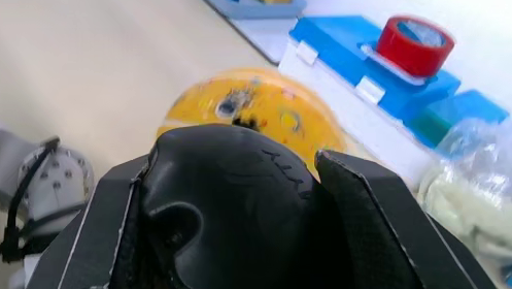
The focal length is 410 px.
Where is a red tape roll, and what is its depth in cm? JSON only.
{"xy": [415, 44], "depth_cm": 54.0}
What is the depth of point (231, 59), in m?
0.655
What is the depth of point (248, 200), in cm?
7.3
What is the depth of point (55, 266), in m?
0.061
